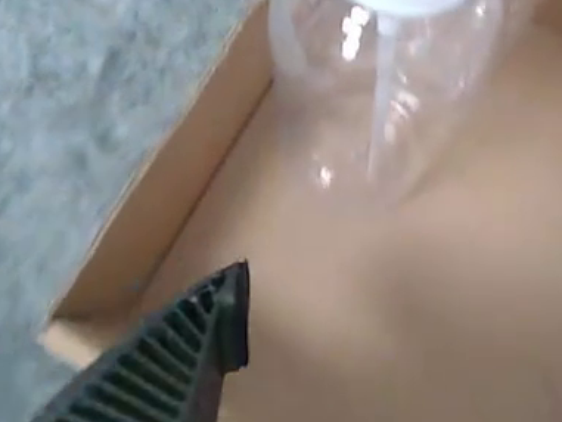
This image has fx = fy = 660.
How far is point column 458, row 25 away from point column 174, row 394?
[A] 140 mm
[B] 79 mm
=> B
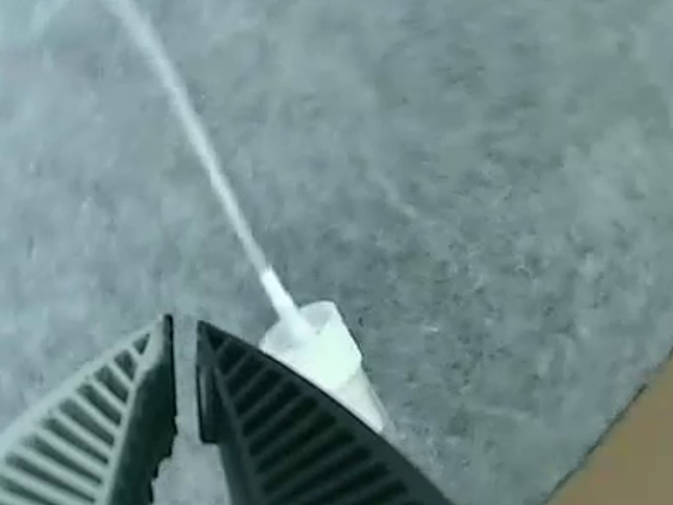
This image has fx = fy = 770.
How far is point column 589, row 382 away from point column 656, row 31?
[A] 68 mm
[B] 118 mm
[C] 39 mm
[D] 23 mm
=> B
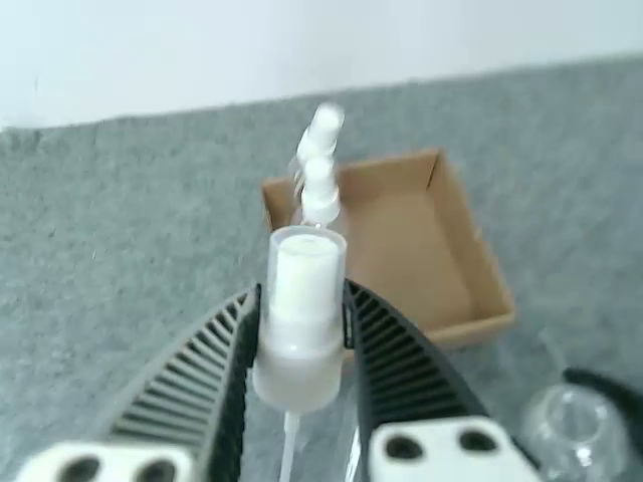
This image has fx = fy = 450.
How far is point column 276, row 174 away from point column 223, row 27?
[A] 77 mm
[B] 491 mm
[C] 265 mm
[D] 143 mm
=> D
